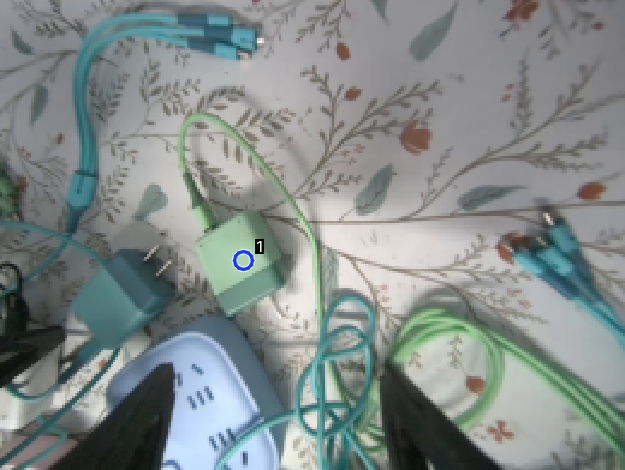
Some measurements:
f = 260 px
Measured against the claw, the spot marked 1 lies left.
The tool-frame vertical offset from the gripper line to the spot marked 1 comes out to 0.008 m up.
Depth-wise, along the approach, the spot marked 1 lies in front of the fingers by 0.060 m.
